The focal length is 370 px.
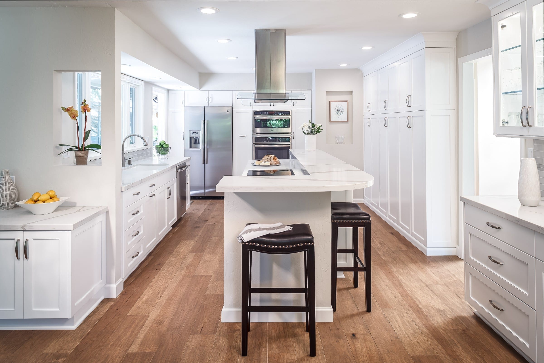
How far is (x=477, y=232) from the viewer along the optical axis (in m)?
2.49

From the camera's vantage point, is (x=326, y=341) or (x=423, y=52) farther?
(x=423, y=52)

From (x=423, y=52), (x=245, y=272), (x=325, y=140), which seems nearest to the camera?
(x=245, y=272)

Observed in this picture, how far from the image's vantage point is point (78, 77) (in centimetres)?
380

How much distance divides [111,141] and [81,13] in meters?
1.00

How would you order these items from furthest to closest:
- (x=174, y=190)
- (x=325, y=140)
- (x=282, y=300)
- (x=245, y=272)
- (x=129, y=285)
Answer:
(x=325, y=140) > (x=174, y=190) > (x=129, y=285) > (x=282, y=300) > (x=245, y=272)

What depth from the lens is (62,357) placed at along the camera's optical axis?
216 centimetres

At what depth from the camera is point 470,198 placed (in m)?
2.61

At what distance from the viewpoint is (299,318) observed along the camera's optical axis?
260 centimetres

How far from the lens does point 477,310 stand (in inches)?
101

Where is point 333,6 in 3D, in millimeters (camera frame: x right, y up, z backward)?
(500, 1425, -3055)

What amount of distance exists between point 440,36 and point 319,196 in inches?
99.4

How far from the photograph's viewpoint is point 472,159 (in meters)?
3.82

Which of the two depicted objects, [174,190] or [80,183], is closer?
[80,183]

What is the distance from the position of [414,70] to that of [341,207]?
220 cm

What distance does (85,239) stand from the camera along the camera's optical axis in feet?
8.61

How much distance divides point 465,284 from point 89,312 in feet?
8.99

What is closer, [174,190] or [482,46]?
[482,46]

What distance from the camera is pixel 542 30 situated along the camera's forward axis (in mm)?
2316

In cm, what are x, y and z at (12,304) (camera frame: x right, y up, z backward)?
(-167, -79, -240)

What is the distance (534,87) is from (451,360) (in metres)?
1.77

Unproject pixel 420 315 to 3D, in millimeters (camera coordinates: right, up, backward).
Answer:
(1058, -953, -2660)

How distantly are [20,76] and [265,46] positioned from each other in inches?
85.5
